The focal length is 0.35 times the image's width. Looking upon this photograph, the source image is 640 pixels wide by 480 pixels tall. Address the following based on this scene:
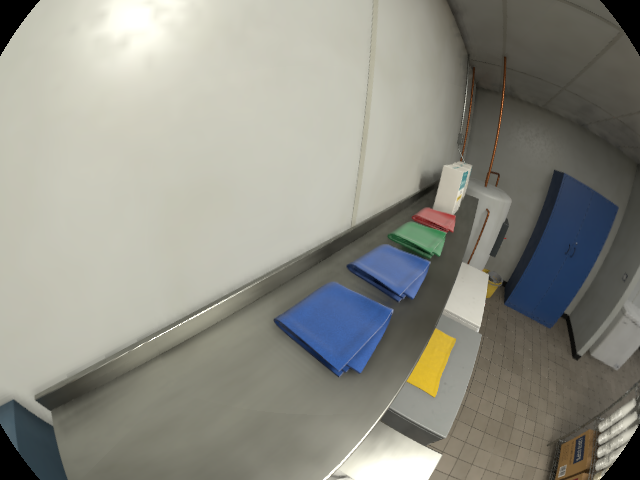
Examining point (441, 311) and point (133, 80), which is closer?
point (133, 80)

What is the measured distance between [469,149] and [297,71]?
115.32 inches

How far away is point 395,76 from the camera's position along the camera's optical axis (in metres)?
0.463

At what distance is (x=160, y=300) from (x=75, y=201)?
0.177 meters

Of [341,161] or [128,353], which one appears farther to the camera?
[341,161]

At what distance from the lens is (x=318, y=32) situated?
252 millimetres

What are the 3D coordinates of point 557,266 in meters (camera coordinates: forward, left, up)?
(1.498, -2.749, -0.307)

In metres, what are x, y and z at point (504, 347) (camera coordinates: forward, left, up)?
(1.581, -1.951, -1.137)

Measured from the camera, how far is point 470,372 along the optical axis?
0.690 metres

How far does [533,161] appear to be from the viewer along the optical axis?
5.538 ft

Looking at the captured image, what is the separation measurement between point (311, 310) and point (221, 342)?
157 millimetres

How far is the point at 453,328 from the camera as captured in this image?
0.914 m

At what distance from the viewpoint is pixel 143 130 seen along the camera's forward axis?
0.161 metres

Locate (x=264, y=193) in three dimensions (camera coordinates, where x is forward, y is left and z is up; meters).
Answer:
(0.328, 0.085, 0.071)

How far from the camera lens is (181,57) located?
0.489 feet

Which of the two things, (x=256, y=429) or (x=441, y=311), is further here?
(x=441, y=311)

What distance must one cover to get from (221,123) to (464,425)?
6.969 ft

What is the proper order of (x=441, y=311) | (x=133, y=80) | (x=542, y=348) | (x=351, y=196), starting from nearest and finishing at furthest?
(x=133, y=80)
(x=441, y=311)
(x=351, y=196)
(x=542, y=348)

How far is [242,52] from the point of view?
196 mm

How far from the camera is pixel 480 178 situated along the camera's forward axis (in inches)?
89.91

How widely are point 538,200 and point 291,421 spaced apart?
3267 millimetres

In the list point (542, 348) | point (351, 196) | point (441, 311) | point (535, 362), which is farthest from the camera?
point (542, 348)

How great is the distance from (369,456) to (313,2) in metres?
1.073
